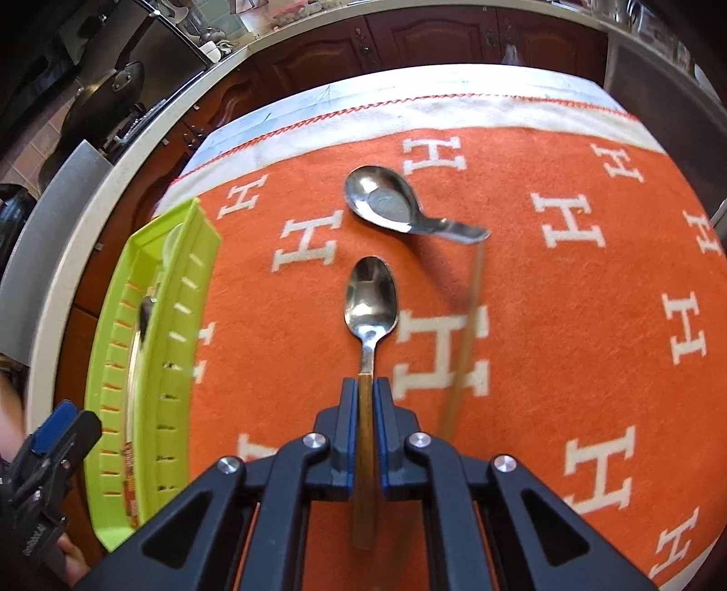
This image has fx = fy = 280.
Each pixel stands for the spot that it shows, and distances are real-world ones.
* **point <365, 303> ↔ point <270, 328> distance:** 62 mm
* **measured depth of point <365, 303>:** 144 mm
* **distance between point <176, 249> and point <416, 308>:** 161 mm
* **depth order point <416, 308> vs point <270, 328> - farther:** point <270, 328>
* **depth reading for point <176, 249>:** 155 mm
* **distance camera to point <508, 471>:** 60 mm
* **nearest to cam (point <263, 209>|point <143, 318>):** point <143, 318>
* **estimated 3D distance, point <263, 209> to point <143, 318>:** 131 mm
